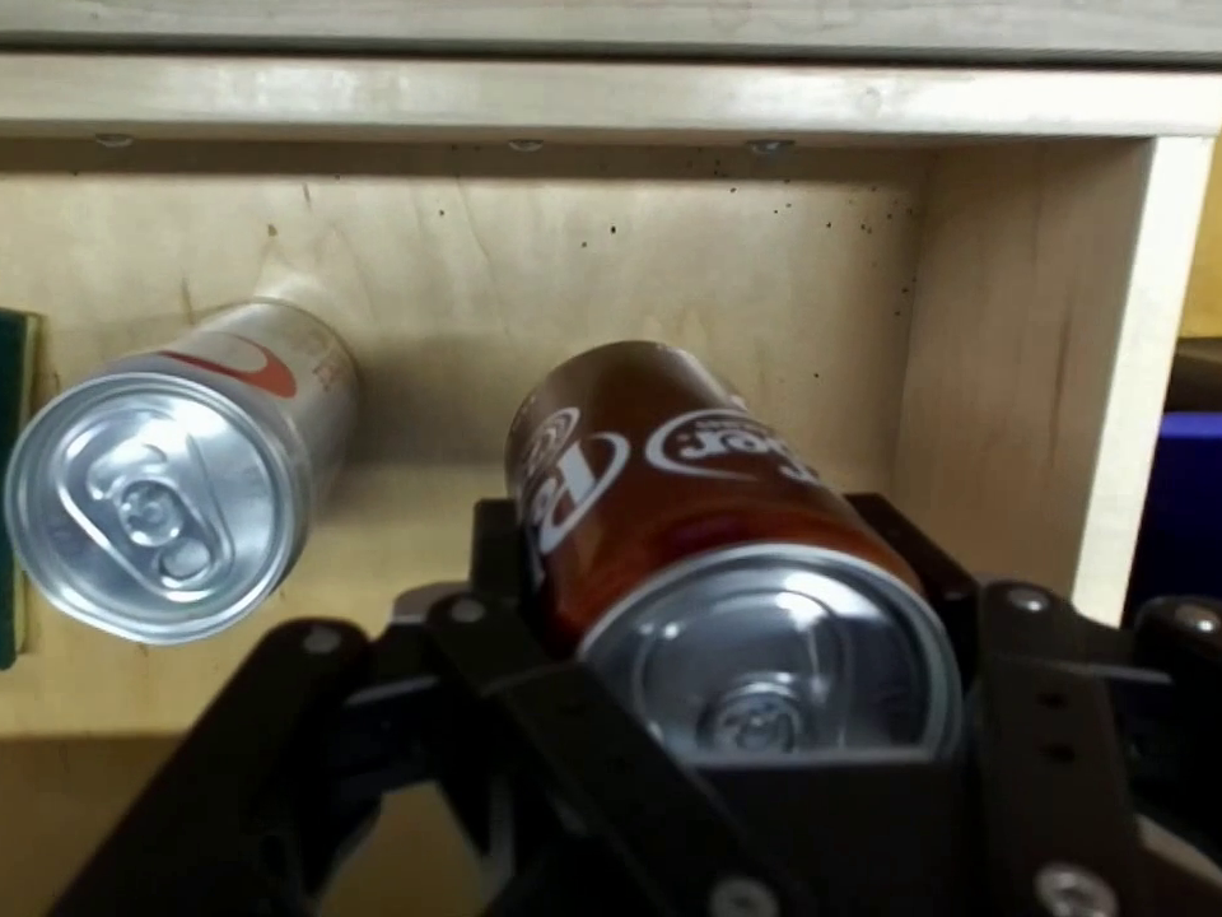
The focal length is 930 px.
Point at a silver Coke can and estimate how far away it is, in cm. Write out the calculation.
Position in the image: (185, 473)
Opposite edges: (125, 358), (274, 591)
Size in the image = √((274 − 125)² + (591 − 358)²) = 277 px
Actual size ≈ 5.3 cm
Distance from the camera = focal length × actual size ÷ size in the image = 930 × 5.3 ÷ 277 = 17.8 cm
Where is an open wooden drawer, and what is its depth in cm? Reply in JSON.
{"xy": [452, 94], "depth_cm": 17.3}
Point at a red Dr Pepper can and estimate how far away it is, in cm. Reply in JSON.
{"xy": [719, 535], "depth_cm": 12.2}
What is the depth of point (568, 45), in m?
0.17
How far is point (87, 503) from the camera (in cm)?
17.8
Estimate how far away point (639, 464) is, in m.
0.14
